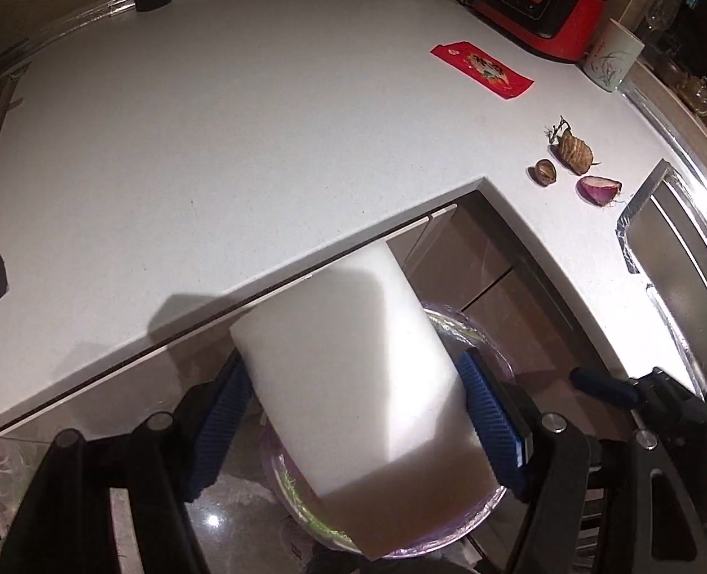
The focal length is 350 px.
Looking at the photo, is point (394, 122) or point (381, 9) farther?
point (381, 9)

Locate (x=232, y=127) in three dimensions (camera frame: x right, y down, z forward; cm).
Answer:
(-9.7, -12.5, 24.3)

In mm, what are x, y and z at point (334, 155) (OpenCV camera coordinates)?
(-15, -97, 244)

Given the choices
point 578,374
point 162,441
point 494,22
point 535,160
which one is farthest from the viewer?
point 494,22

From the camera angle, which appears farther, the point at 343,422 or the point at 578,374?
the point at 578,374

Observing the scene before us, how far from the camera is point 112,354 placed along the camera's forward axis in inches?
6.41

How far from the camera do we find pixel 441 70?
1.098 feet

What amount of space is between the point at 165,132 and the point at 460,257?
309 millimetres

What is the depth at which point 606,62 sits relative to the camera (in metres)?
0.411

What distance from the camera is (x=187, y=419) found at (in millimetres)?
77

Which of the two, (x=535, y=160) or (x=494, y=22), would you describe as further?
(x=494, y=22)

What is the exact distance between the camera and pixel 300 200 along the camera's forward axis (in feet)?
0.728

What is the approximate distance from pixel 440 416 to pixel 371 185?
0.175 m

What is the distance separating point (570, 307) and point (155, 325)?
0.296 metres

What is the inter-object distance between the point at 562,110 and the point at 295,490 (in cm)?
54.7

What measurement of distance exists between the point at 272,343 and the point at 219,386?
0.076 ft

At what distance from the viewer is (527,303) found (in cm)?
29.6

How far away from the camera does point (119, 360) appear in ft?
0.560

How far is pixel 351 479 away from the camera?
101 millimetres

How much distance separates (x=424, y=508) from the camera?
9.9 centimetres

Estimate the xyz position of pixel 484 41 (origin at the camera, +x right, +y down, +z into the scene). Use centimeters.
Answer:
(20.5, -37.9, 41.3)

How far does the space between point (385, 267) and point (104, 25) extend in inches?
23.75

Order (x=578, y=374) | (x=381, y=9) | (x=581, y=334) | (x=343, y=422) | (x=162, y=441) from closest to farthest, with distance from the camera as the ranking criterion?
(x=162, y=441), (x=343, y=422), (x=578, y=374), (x=581, y=334), (x=381, y=9)
